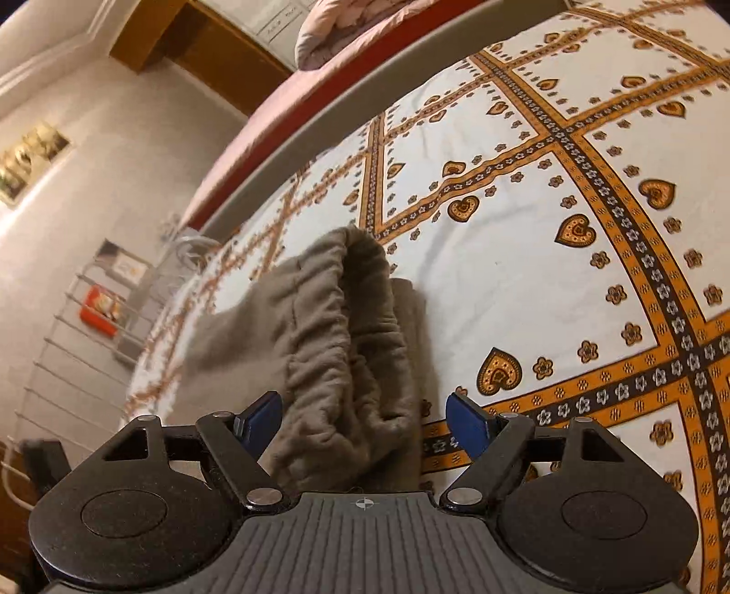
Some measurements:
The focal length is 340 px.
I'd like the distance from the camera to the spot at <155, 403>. About 23.5 inches.
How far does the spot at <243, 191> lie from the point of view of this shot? About 47.3 inches.
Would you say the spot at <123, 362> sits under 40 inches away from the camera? No.
